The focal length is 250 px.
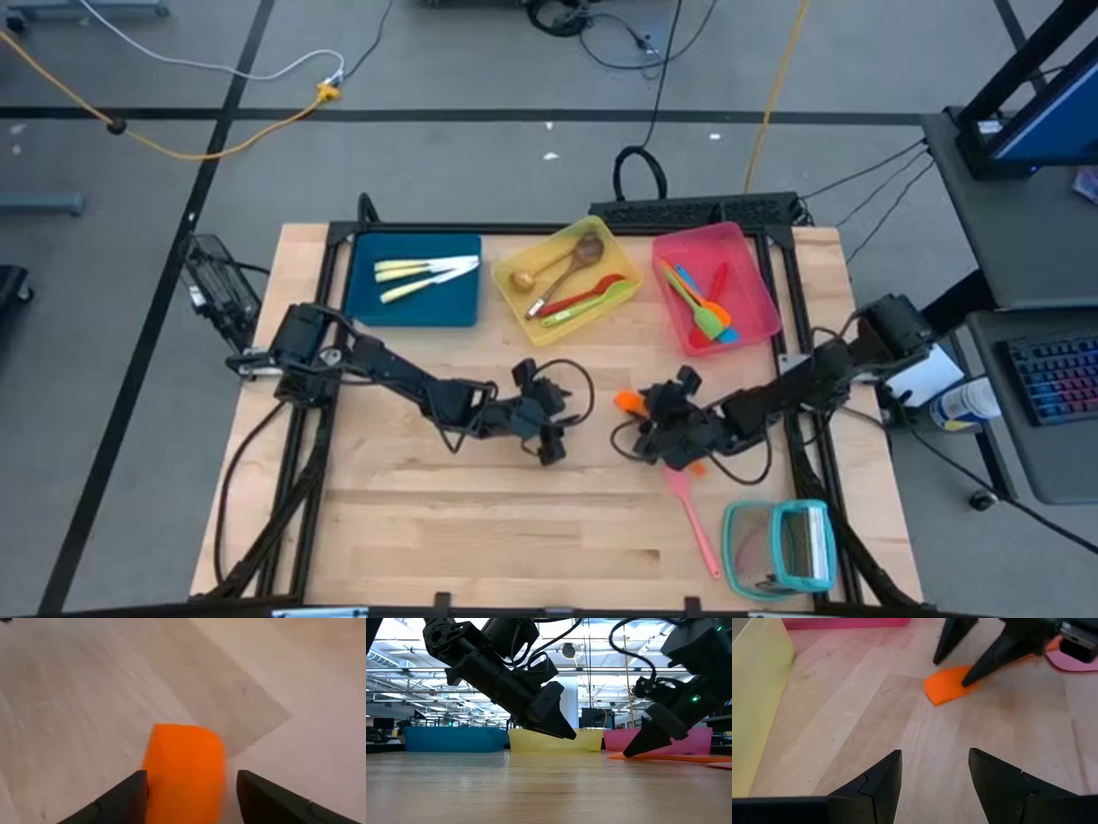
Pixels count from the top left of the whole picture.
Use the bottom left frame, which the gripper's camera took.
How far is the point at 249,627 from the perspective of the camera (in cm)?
18.6

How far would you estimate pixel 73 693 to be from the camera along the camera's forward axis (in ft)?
0.455

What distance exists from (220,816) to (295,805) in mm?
45

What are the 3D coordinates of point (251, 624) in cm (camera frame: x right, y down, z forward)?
(4.9, -7.0, 18.9)

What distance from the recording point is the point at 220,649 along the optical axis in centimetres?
17.0

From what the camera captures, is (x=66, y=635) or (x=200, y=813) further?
(x=66, y=635)

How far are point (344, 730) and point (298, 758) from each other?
0.117 ft

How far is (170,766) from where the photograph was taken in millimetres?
116

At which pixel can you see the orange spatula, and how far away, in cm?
[185, 782], 11.2 cm

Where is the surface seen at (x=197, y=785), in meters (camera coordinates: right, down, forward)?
(0.006, 0.029, 0.112)

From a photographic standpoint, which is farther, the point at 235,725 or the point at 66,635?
the point at 66,635

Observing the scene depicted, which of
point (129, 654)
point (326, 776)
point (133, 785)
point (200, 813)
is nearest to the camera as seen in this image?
point (133, 785)

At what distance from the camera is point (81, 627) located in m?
0.170

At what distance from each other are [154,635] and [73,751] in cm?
9.7

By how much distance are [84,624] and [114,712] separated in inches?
3.09

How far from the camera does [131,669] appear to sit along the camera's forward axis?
153mm

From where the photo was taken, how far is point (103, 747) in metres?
0.122

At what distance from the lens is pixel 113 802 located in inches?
2.79
